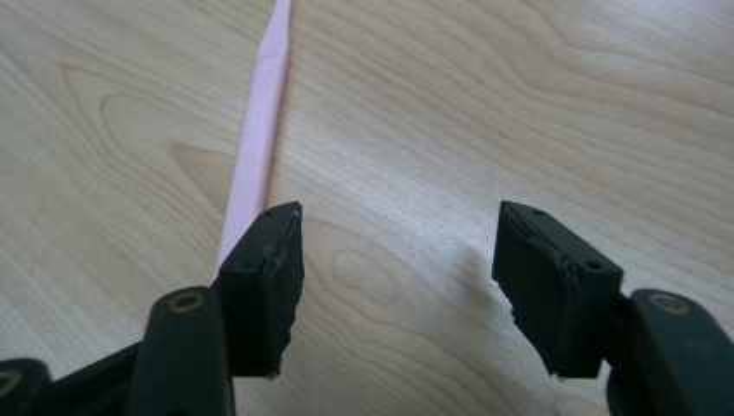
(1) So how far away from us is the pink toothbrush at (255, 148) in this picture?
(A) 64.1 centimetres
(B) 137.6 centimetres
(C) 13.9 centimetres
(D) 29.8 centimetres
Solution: C
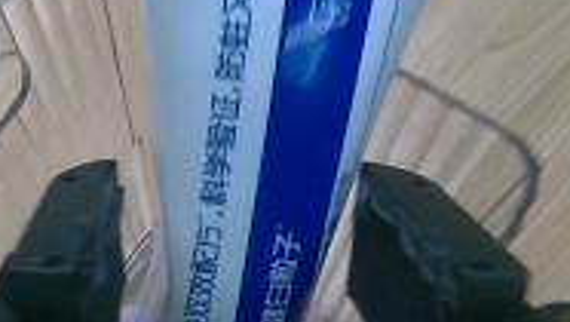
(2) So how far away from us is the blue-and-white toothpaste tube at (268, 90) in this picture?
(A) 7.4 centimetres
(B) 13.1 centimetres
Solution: A
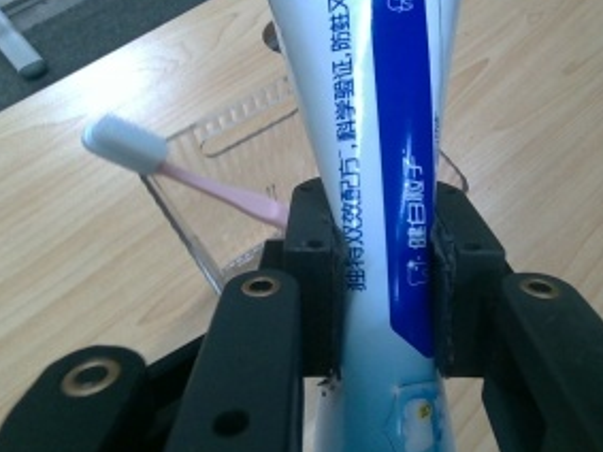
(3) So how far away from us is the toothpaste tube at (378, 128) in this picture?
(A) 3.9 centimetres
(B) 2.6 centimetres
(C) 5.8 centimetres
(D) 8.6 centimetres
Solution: D
